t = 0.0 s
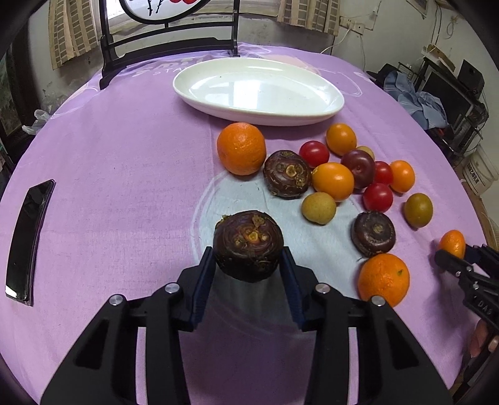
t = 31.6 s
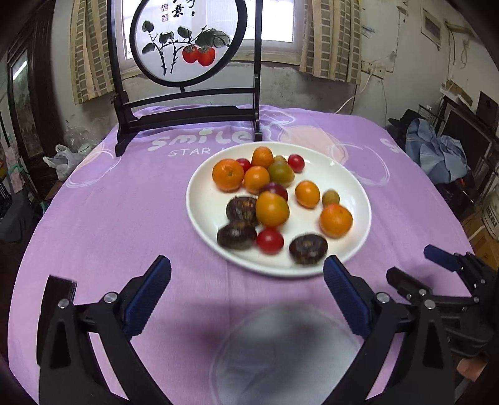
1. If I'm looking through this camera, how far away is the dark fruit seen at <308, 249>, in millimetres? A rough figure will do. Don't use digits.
One hundred eighty-six millimetres.
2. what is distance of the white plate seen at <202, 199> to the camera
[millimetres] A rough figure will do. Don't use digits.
Two hundred fifty-nine millimetres.
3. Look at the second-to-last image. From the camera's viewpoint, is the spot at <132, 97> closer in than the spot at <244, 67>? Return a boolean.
True
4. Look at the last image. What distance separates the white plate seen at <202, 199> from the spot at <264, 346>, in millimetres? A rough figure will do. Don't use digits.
One hundred ninety-seven millimetres.
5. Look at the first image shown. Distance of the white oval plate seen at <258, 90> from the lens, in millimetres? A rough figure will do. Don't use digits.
Two hundred sixty-two millimetres.
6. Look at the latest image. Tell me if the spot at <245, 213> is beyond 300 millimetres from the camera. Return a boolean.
False
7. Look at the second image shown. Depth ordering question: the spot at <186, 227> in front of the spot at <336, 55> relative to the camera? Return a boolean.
True
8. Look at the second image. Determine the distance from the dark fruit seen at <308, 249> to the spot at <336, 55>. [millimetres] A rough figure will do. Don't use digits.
Nine hundred six millimetres.
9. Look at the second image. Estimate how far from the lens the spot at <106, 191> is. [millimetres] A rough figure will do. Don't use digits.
Two hundred eighty-five millimetres.
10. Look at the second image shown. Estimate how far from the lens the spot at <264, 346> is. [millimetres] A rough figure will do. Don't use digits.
One hundred forty-six millimetres.
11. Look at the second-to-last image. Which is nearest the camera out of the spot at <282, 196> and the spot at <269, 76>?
The spot at <282, 196>.
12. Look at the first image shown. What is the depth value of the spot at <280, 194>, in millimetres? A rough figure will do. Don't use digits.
One hundred fifty-seven millimetres.
